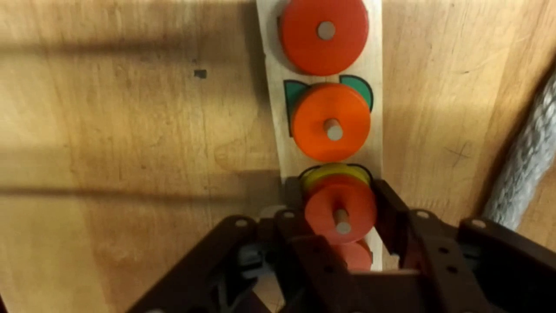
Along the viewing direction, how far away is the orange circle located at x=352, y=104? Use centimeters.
The camera is 13.5 centimeters from the orange circle located at x=352, y=104.

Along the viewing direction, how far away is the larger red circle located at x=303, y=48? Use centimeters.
The camera is 12.6 centimeters from the larger red circle located at x=303, y=48.

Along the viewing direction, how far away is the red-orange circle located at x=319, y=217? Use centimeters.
The camera is 14.9 centimeters from the red-orange circle located at x=319, y=217.

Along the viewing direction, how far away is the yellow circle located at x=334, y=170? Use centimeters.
The camera is 15.4 centimeters from the yellow circle located at x=334, y=170.

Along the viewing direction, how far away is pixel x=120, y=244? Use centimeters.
The camera is 20.1 centimeters from pixel x=120, y=244.

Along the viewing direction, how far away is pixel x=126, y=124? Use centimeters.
The camera is 17.0 centimeters from pixel x=126, y=124.

